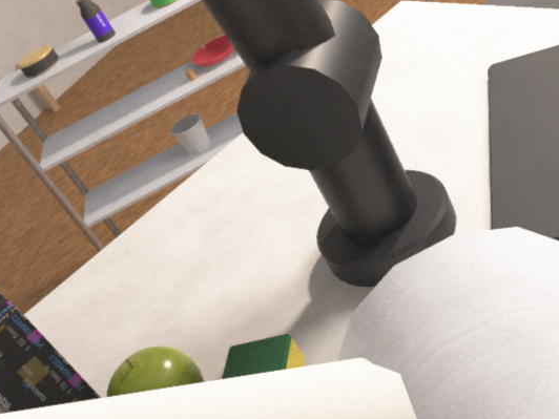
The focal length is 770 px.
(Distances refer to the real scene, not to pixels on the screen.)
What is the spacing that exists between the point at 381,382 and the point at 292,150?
0.416m

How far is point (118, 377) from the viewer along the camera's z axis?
0.663 meters

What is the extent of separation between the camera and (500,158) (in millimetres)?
757

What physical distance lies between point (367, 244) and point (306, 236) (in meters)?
0.125

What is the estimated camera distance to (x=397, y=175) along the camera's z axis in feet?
2.275

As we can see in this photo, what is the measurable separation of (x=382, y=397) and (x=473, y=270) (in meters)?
0.051

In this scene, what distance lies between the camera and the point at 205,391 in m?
0.267

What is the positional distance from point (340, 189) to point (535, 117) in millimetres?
245

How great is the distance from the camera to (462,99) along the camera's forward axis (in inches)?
35.12

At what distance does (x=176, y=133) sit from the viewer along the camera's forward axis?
1898 millimetres

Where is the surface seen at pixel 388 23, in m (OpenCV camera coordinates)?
(0.162, -0.277, 1.139)

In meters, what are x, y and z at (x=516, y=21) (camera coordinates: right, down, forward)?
(0.304, -0.242, 0.973)

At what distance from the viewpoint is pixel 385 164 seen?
67.7cm

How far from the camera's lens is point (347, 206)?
692 mm

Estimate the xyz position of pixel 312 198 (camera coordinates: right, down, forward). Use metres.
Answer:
(0.038, -0.012, 0.876)

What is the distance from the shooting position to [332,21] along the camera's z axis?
637 mm
